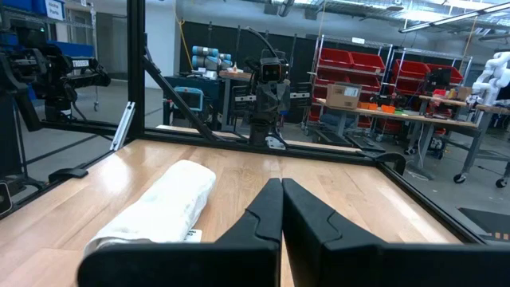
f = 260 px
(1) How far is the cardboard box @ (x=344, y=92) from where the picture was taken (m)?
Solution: 2.865 m.
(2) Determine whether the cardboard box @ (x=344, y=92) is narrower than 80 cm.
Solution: Yep.
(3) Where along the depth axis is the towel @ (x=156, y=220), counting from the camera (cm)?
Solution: 30.5 cm.
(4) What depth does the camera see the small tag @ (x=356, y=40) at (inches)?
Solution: 174.9 in.
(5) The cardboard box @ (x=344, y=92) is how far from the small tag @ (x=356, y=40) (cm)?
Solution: 212.8 cm.
